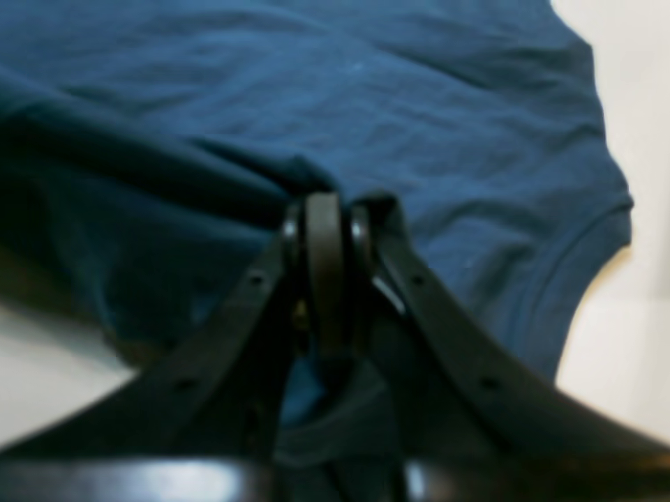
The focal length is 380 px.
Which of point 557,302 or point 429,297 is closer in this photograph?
point 429,297

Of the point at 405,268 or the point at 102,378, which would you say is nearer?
the point at 405,268

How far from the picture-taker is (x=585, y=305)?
207mm

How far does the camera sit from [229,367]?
60 mm

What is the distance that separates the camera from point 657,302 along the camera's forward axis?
211 millimetres

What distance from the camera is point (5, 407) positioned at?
16.2cm

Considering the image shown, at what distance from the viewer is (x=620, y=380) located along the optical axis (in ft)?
0.627

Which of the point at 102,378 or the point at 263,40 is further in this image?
the point at 263,40

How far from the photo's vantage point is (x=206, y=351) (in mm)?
64

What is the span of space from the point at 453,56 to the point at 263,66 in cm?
13.9

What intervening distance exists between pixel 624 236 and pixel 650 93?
0.459 ft

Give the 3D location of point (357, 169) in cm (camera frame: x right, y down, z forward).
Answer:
(1.4, -5.0, 23.2)

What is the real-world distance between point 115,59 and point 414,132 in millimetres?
204

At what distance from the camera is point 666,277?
0.218 meters

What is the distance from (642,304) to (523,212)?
81 mm

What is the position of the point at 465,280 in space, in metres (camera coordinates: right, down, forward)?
(0.071, 0.016, 0.205)

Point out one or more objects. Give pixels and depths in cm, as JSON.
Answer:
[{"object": "t-shirt", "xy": [380, 104], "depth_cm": 25.7}]

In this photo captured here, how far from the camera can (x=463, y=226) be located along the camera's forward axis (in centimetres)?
22.1
